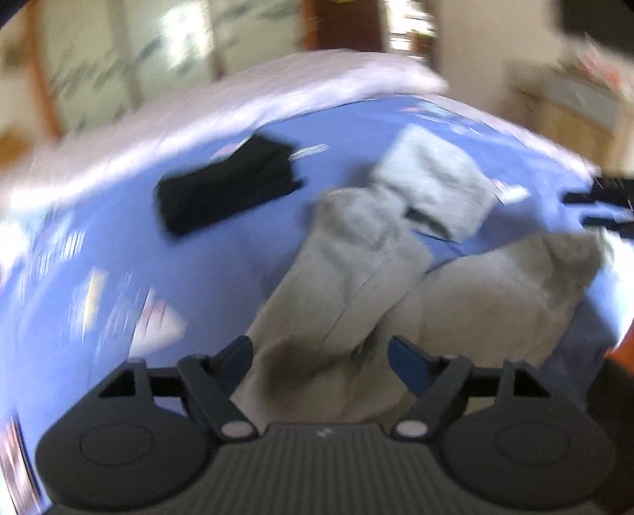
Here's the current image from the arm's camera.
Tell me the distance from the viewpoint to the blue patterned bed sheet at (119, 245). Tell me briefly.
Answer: I'd estimate 16 inches.
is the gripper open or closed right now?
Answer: the gripper is open, with its two fingers spread apart.
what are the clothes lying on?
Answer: a bed with a blue patterned sheet
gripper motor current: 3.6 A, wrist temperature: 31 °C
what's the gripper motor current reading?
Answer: the gripper motor current is 3.6 A.
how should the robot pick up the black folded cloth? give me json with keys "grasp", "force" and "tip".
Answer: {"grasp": "pinch the folded layers together at one edge", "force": "gentle but firm", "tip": "lift slowly so it stays folded and the sheet isn't pulled up with it"}
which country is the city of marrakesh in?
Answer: marrakesh is in morocco.
